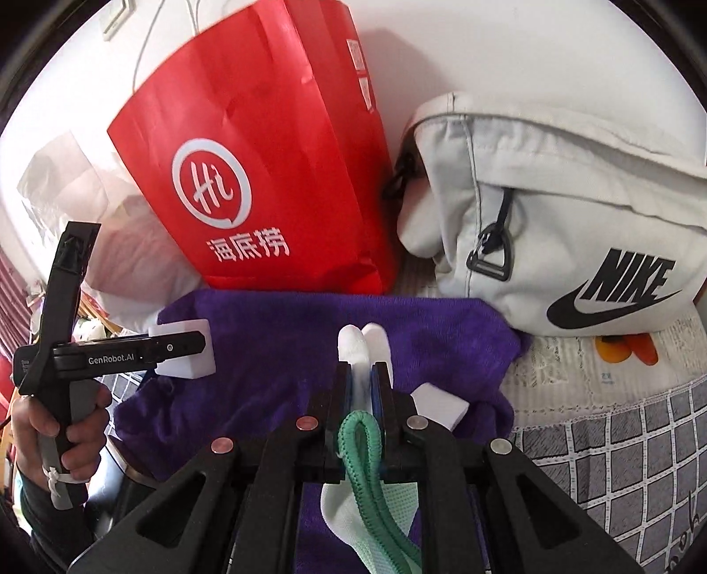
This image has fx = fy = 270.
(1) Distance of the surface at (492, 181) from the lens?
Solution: Around 0.143 metres.
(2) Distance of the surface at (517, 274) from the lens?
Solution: Around 0.163 metres.
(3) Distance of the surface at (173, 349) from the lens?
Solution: Around 0.171 metres.
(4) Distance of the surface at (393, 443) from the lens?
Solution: Around 0.068 metres.
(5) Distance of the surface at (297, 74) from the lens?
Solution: Around 0.112 metres.
